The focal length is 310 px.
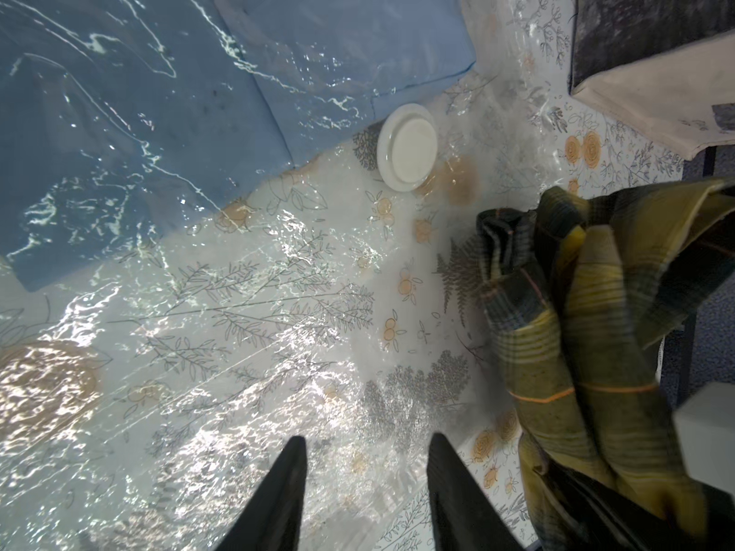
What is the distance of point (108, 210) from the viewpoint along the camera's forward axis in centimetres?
15.1

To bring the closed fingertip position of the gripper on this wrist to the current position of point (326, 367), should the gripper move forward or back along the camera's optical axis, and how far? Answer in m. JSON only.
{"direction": "forward", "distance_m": 0.124}

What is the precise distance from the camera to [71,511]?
15.3 centimetres

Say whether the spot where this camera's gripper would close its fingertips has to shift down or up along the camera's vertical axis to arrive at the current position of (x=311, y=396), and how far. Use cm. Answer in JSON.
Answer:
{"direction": "down", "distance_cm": 2.9}

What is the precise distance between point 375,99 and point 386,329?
15.9 cm

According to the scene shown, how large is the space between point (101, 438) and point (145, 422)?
0.02m

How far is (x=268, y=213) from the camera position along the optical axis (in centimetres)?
19.0

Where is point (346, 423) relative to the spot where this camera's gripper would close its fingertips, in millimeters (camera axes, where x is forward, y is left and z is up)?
(135, 14, -53)

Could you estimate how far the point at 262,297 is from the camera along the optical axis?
0.19 meters

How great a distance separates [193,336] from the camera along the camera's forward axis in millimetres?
175

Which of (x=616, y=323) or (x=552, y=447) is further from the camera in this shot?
(x=552, y=447)

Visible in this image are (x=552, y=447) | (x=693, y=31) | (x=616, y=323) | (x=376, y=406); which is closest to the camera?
(x=616, y=323)

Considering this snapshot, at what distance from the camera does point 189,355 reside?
17.4 centimetres

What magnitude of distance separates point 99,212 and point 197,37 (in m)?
0.10

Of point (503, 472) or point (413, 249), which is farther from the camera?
point (503, 472)

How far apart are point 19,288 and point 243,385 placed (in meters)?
0.11

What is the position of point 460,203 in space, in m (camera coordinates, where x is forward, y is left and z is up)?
(0.271, -0.081, 0.059)

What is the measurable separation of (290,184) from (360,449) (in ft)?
0.62

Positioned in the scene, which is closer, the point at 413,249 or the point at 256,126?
the point at 256,126

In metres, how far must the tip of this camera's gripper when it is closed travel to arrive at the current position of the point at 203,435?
0.13

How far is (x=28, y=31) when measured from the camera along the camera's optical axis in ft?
0.43

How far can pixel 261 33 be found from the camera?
179mm

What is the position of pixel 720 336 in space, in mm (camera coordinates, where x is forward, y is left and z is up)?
(531, -592, -95)

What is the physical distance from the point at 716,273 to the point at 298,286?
0.25 meters

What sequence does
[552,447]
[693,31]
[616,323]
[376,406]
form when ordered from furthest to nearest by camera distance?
[693,31] → [376,406] → [552,447] → [616,323]

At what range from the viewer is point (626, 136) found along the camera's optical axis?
0.41 meters

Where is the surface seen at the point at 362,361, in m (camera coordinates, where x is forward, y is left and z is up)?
(0.233, 0.004, -0.060)
